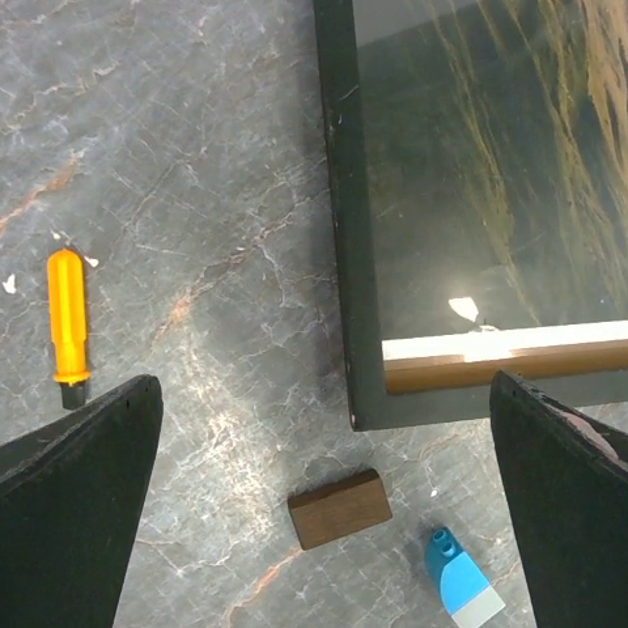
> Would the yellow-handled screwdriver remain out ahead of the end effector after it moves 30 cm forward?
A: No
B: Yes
A
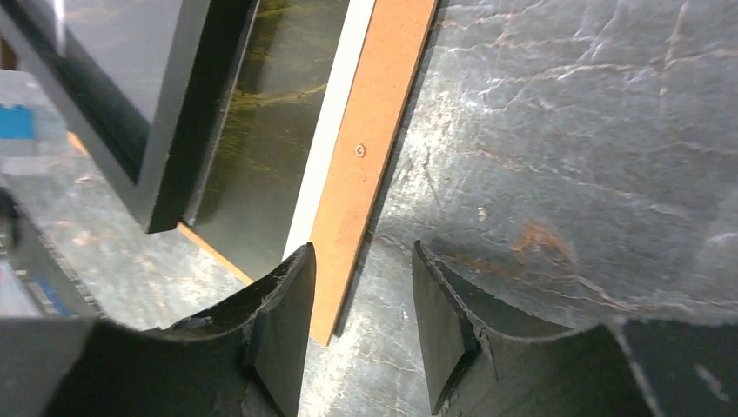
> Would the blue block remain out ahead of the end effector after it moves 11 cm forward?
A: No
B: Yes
B
